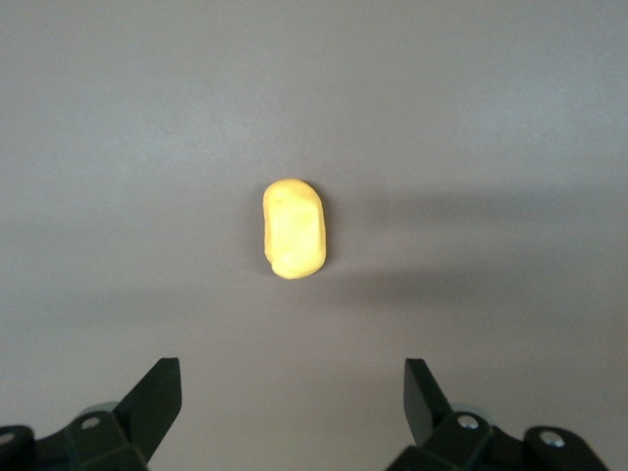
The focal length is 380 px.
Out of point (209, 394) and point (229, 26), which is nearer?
point (229, 26)

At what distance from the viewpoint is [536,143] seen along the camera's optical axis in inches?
14.07

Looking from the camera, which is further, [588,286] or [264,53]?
[588,286]

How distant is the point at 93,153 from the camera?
373mm

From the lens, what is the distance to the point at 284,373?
0.405 metres

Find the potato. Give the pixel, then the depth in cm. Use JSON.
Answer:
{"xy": [293, 229], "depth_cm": 33.1}

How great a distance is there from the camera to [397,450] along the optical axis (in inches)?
16.33

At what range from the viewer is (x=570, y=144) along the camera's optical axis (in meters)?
0.357

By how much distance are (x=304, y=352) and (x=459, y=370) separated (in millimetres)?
164

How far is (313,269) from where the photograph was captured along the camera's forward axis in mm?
345

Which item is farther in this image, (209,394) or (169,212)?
(209,394)

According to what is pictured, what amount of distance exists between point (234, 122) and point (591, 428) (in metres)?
0.488

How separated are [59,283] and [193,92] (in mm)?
244

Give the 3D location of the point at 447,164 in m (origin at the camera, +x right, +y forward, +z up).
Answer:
(0.126, 0.363, 0.072)

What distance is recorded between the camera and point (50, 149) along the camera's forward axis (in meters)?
0.374

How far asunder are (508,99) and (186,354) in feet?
1.345

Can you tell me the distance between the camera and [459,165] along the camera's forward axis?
36.3 centimetres

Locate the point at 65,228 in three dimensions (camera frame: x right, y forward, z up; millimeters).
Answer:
(-258, 387, 12)
